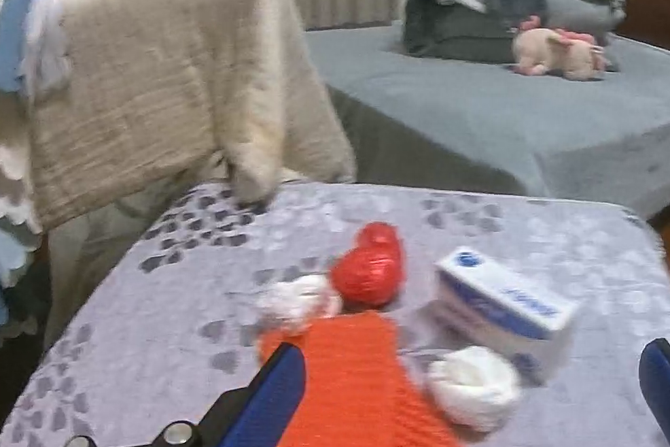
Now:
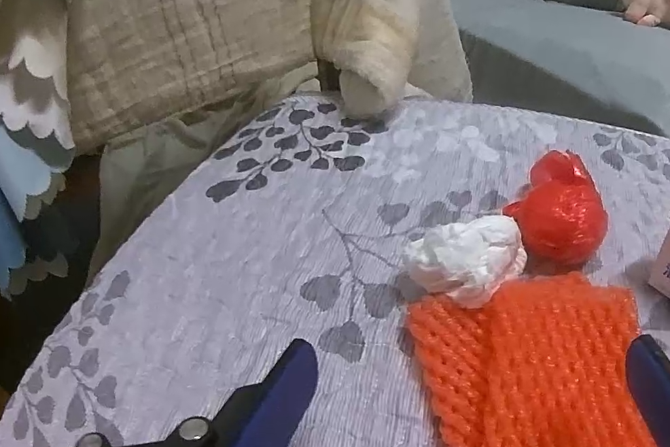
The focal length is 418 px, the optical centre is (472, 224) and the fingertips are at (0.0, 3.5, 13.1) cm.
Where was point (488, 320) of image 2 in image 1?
[302, 344]
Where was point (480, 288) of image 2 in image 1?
[296, 323]
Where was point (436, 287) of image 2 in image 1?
[273, 324]
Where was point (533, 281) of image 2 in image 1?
[335, 318]
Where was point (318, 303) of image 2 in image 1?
[212, 339]
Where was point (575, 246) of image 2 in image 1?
[369, 292]
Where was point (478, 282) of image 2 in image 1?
[294, 319]
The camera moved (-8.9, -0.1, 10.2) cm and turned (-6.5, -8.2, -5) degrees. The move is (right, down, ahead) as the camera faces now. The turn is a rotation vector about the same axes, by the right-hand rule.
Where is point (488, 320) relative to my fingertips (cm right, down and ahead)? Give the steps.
Match in image 1: (302, 344)
Lens distortion: too large to triangulate
Depth ~ 18.2 cm
Right of the camera = (x - centre x) * depth / focal length = (488 - 472) * 18.2 / 418 = 0.7 cm
Down from the camera = (y - centre y) * depth / focal length = (320 - 224) * 18.2 / 418 = 4.2 cm
From the fingertips = (right, down, depth) - fingertips = (0.7, 4.2, 18.2) - (0.0, 3.5, 13.1) = (0.7, 0.7, 5.1) cm
Would closing now pinch that exact spot? no
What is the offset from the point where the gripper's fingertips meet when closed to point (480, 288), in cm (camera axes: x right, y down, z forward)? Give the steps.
Match in image 1: (296, 323)
Lens distortion: too large to triangulate
Depth ~ 18.1 cm
Right of the camera = (x - centre x) * depth / focal length = (480 - 472) * 18.1 / 418 = 0.3 cm
Down from the camera = (y - centre y) * depth / focal length = (288 - 224) * 18.1 / 418 = 2.8 cm
From the fingertips = (right, down, depth) - fingertips = (0.3, 2.8, 18.1) - (0.0, 3.5, 13.1) = (0.3, -0.7, 5.0) cm
Would closing now pinch that exact spot? no
